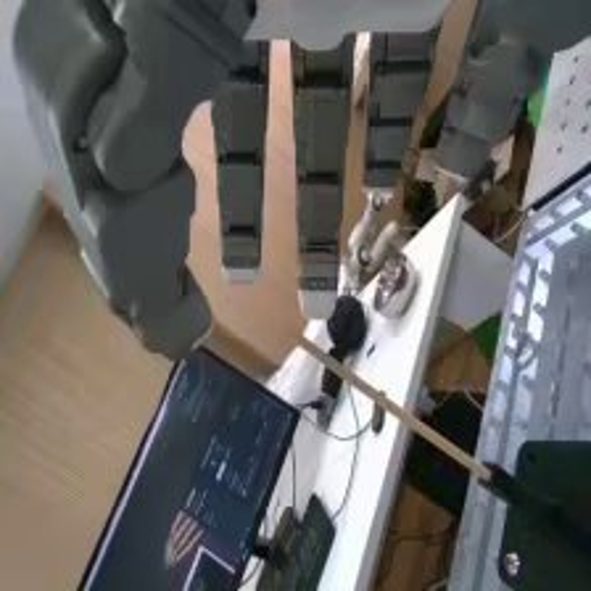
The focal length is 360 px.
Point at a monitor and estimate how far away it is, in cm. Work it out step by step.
Pixel: (188, 510)
Edges: (132, 464), (260, 520)
Size in pixels = sqrt((260 - 132)^2 + (520 - 464)^2) = 140 px
Physical size: about 32.2 cm
Depth = focal length * physical size / size in pixels = 360 * 32.2 / 140 = 82.8 cm
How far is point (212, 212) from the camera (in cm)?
270.8
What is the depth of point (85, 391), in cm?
240.3
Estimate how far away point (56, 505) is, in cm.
222.9
